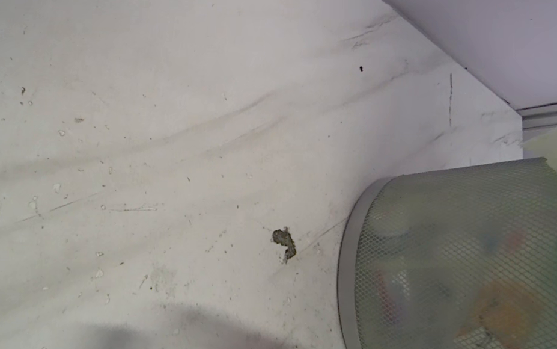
| true distance pixel (409, 185) to pixel (297, 168) | 117mm |
| estimated 3D distance, pixel (383, 43) to pixel (327, 229) | 221mm |
| lens-to-pixel (433, 27) distance | 596mm |
| measured depth of pixel (327, 229) | 392mm |
